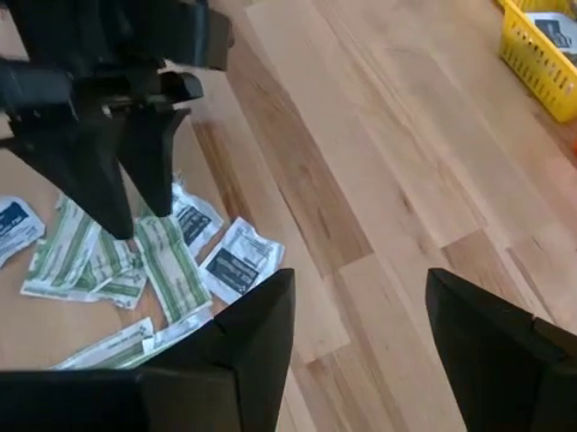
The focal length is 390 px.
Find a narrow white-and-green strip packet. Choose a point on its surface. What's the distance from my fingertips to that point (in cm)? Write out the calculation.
Where the fingertips would meet: at (365, 282), depth ≈ 10.9 cm
Narrow white-and-green strip packet: at (168, 259), depth ≈ 28.7 cm
Ahead = object depth − fingertip depth = 28.7 − 10.9 = 17.8 cm
Right of the fingertips ≈ -12.7 cm
Down from the fingertips ≈ 1.4 cm
Total distance = √(ahead² + right² + down²) = √(17.8² + (-12.7)² + 1.4²) = 21.9 cm
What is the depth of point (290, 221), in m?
0.299
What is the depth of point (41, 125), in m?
0.185
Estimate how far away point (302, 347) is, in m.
0.264
